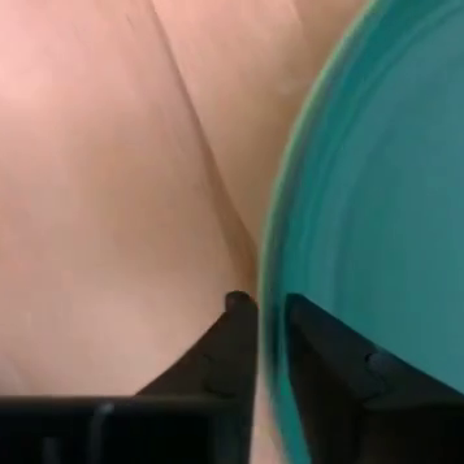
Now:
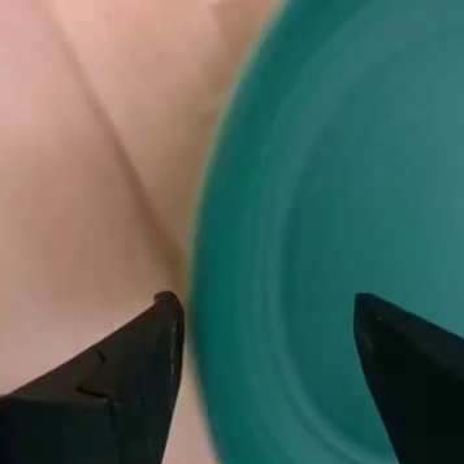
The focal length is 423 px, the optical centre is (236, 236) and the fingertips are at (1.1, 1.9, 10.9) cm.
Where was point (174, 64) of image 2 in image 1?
[254, 45]
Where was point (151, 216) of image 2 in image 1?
[223, 196]
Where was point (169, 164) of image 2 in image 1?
[240, 142]
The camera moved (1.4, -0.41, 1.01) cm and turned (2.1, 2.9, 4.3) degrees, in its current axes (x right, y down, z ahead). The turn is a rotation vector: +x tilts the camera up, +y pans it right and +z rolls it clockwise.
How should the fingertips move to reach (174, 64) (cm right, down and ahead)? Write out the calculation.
In image 1: (254, 45)
Lens distortion: small
Without the rotation = (254, 45) rotated by (-2.1, -2.9, -4.3) degrees = (219, 63)
Disparity in x = 219 - 174 = 45 px
Pixels from centre = 219 - 236 = -17 px
Depth = (focal length * move right - pixels from centre * move ahead) / disparity = (423 * 1.4 - (-17) * 1.01) / 45 = (592.2 - (-17.17)) / 45 = 609.37 / 45 = 13.5 cm
Right of the camera = (x - centre x) * depth / focal length = (174 - 236) * 13.5 / 423 = -2.0 cm
Down from the camera = (y - centre y) * depth / focal length = (64 - 236) * 13.5 / 423 = -5.5 cm
From the fingertips = (right, down, depth) - fingertips = (-2.0, -5.5, 13.5) - (1.1, 1.9, 10.9) = (-3.1, -7.4, 2.6) cm
Between the fingers? no
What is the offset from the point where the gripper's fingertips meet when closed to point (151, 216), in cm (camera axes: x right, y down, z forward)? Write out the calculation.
In image 1: (223, 196)
Lens distortion: small
Without the rotation = (223, 196) rotated by (-2.1, -2.9, -4.3) degrees = (199, 213)
Disparity in x = 199 - 151 = 48 px
Pixels from centre = 199 - 236 = -37 px
Depth = (focal length * move right - pixels from centre * move ahead) / disparity = (423 * 1.4 - (-37) * 1.01) / 48 = (592.2 - (-37.37)) / 48 = 629.57 / 48 = 13.1 cm
Right of the camera = (x - centre x) * depth / focal length = (151 - 236) * 13.1 / 423 = -2.6 cm
Down from the camera = (y - centre y) * depth / focal length = (216 - 236) * 13.1 / 423 = -0.6 cm
From the fingertips = (right, down, depth) - fingertips = (-2.6, -0.6, 13.1) - (1.1, 1.9, 10.9) = (-3.7, -2.5, 2.2) cm
Between the fingers? no
